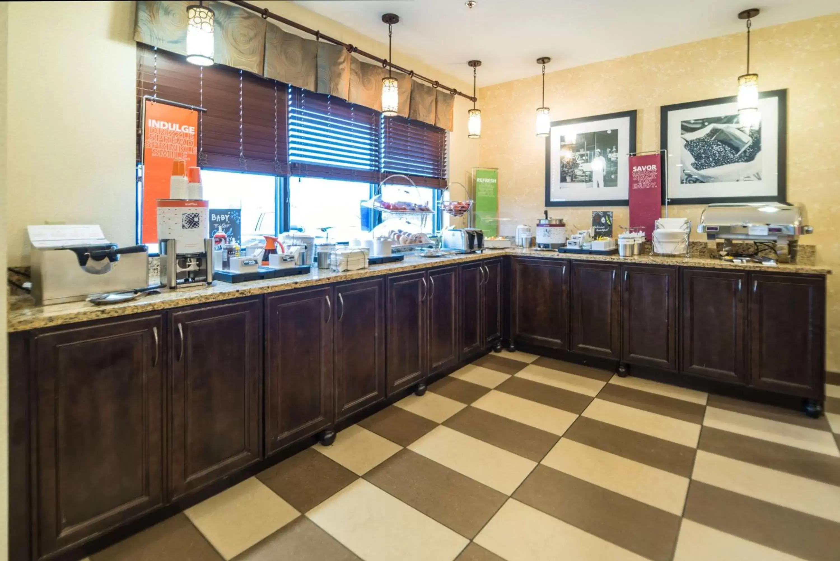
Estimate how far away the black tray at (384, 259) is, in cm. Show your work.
Edge pixels: (368, 261), (404, 257)
True span: about 24.6 cm
Span in the image = sqrt((404 - 368)^2 + (261 - 257)^2) = 36 px
Focal length: about 450 px
Depth = focal length * true span / span in the image = 450 * 24.6 / 36 = 307.5 cm
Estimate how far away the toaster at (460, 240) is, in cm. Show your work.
Edge pixels: (442, 240), (483, 240)
True span: about 36.8 cm
Span in the image = 483 - 442 = 41 px
Depth = focal length * true span / span in the image = 450 * 36.8 / 41 = 403.9 cm
